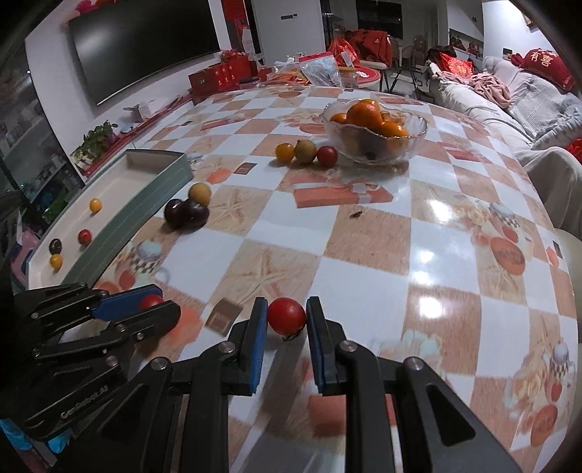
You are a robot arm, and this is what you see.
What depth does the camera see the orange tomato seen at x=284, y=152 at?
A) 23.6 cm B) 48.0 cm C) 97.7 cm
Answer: A
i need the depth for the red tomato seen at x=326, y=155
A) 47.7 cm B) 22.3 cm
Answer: B
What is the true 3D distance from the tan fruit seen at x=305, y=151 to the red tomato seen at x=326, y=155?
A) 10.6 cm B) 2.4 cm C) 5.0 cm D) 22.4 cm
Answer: B
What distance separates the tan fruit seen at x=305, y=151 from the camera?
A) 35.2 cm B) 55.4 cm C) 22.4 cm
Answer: C
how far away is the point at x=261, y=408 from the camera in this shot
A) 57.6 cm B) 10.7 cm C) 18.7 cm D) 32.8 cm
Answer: B
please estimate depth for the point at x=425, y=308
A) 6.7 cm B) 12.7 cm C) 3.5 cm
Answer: B
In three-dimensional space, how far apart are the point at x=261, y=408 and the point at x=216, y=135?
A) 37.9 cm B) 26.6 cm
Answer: A
